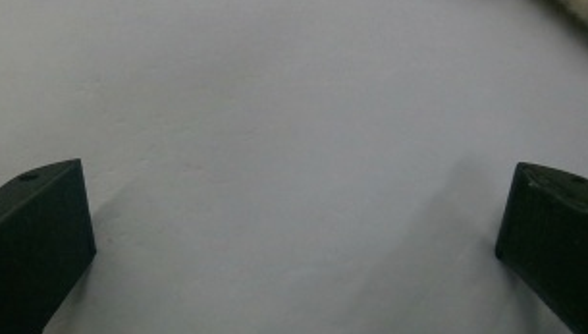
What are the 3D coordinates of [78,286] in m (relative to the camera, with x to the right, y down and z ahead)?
(-0.048, 0.027, 0.089)

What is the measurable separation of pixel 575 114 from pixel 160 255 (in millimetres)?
118

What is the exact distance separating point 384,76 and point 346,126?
0.021 m

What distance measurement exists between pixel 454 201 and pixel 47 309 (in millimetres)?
92

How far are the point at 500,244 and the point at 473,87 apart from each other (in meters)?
0.047

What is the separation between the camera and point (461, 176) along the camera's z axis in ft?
0.360

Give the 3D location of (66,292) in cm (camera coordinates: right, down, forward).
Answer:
(-4.2, 2.3, 7.3)

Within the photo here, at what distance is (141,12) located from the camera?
0.127 meters

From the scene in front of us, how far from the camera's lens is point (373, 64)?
0.124 m

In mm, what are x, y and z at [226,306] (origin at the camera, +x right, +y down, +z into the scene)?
(-15, 31, 90)

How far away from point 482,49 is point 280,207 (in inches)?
3.15

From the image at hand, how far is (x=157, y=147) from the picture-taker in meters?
0.106

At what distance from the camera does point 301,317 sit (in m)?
0.090

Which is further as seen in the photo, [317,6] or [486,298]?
[317,6]

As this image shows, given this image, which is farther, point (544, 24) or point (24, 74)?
point (544, 24)

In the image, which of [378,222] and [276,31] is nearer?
[378,222]

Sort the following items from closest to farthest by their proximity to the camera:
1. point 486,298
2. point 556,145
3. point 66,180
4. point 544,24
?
1. point 66,180
2. point 486,298
3. point 556,145
4. point 544,24

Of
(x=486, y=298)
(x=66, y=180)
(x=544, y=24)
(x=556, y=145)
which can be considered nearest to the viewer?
(x=66, y=180)

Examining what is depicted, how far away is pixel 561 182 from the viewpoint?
7.6 cm

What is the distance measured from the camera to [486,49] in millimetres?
130

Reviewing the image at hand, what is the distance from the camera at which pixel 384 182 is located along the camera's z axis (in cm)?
10.7

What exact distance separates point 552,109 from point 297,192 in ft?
0.253

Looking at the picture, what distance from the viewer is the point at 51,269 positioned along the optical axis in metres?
0.070
